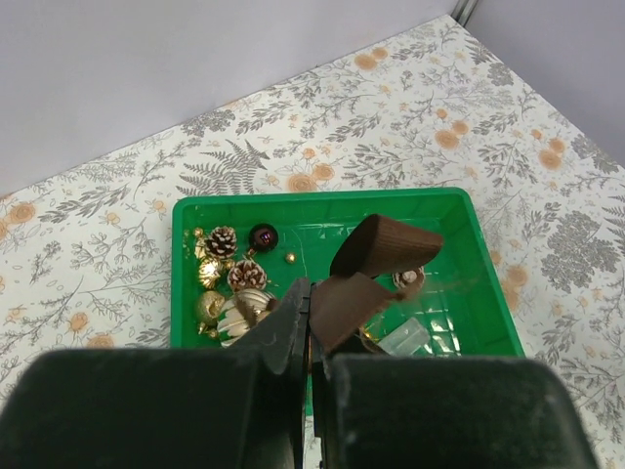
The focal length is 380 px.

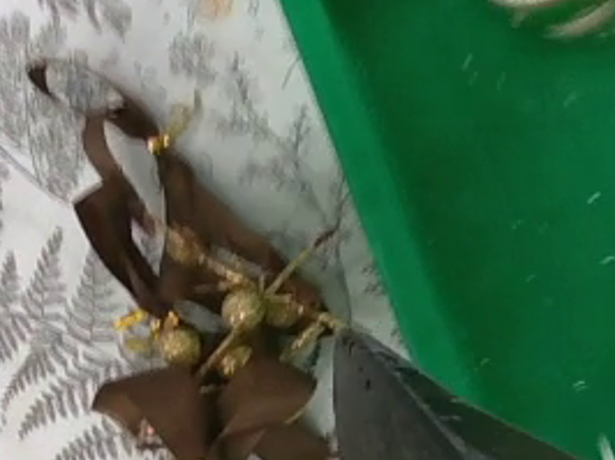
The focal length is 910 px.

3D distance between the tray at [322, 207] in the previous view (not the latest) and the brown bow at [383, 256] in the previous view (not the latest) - 14.8 in
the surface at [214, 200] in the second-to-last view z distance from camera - 17.3 in
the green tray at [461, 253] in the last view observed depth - 12.2 in
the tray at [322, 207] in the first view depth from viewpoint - 18.9 in
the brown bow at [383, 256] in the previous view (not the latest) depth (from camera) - 4.1 in
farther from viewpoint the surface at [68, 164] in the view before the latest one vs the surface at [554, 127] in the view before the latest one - The surface at [554, 127] in the view before the latest one
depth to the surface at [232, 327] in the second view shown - 11.7 in
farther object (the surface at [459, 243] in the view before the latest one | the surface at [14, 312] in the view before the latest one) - The surface at [459, 243] in the view before the latest one
